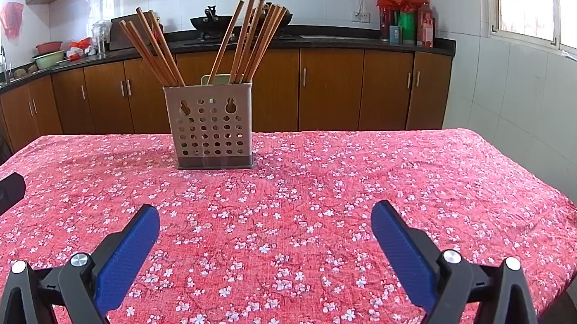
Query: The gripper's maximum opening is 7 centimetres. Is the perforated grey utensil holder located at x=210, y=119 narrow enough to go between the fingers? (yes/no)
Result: No
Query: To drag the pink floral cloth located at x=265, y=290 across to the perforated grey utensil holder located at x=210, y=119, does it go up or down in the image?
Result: Up
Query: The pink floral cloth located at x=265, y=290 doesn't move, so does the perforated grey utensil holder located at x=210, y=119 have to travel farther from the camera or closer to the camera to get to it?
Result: Closer
